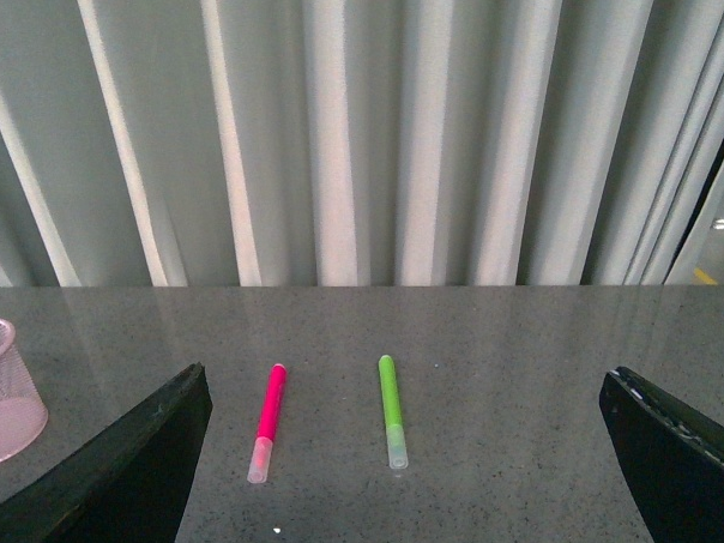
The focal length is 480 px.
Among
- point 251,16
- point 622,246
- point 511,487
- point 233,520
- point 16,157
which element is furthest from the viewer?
point 622,246

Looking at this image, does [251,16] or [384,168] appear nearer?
[251,16]

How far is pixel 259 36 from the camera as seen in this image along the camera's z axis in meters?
0.53

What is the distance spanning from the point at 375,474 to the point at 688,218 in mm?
520

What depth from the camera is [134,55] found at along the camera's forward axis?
522 millimetres

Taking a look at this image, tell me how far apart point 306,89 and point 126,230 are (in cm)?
32.9

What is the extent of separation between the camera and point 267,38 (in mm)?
537

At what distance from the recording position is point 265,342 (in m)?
0.56

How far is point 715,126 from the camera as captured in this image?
538 millimetres

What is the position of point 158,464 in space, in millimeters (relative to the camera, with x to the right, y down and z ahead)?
(-34, 33, 80)

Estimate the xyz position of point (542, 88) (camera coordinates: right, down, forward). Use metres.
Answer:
(0.195, -0.199, 0.517)

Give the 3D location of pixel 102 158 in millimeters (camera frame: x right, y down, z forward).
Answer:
(-338, -147, 613)

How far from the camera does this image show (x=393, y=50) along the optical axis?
1.814ft

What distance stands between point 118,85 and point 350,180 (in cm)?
27.9

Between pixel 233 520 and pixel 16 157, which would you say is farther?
pixel 16 157

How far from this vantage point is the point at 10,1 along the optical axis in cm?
49.2

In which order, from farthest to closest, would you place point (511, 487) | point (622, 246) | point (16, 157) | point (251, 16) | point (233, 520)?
point (622, 246)
point (16, 157)
point (251, 16)
point (511, 487)
point (233, 520)

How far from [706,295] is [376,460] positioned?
20.67 inches

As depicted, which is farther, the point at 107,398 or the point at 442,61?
the point at 442,61

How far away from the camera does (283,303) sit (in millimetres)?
633

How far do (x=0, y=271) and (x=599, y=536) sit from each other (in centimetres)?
77.6

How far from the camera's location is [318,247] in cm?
66.7

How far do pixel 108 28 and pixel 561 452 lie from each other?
23.83 inches
